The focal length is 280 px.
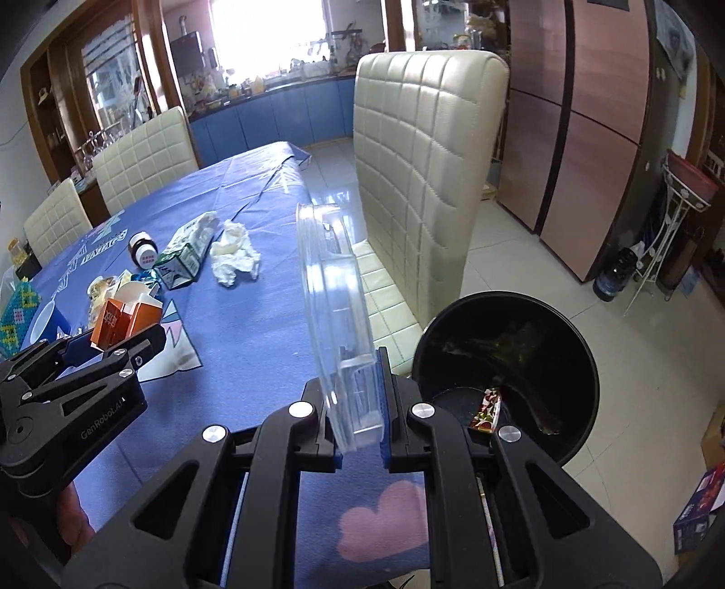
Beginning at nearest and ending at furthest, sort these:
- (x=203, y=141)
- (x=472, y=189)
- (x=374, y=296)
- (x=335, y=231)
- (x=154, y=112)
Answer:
(x=335, y=231)
(x=472, y=189)
(x=374, y=296)
(x=154, y=112)
(x=203, y=141)

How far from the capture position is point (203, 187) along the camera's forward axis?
486 mm

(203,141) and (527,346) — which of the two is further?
(203,141)

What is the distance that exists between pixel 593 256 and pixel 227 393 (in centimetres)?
149.6

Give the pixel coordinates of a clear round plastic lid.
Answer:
(331, 289)

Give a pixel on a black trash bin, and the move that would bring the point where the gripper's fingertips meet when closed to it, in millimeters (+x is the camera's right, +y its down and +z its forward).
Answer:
(526, 358), offset (236, 61, 216)

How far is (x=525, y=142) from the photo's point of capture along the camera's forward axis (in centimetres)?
118.4

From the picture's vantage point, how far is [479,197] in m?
0.308

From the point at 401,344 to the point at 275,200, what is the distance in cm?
36.6

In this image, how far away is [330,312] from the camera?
0.073m

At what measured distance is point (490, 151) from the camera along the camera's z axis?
264mm

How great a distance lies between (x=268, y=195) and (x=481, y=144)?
1.023 ft

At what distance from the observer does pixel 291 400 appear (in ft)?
0.597

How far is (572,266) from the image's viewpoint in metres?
1.169

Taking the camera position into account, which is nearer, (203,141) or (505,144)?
(505,144)

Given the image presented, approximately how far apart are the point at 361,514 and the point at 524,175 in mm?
1698

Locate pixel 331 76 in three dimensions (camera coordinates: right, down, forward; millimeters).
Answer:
(-355, -2560, 2603)

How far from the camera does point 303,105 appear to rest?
252.0cm

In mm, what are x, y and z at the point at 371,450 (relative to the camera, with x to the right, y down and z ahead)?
(6, 100, 155)

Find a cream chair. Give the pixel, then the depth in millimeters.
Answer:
[422, 181], 364 millimeters
